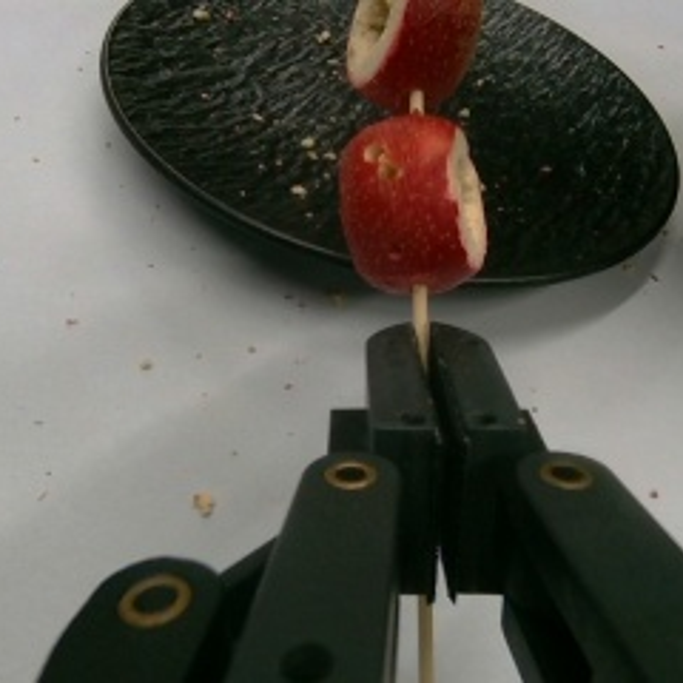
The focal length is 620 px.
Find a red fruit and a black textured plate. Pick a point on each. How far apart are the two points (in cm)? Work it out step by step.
Red fruit: at (405, 175), depth: about 9.0 cm
Black textured plate: at (240, 109), depth: about 21.3 cm
Gap across the image: about 7.4 cm
Depth gap = 21.3 - 9.0 = 12.3 cm
Distance = sqrt(gap across the image^2 + depth gap^2) = sqrt(7.4^2 + 12.3^2) = 14.4 cm
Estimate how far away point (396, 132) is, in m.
0.09
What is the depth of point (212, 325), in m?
0.17
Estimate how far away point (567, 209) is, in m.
0.21
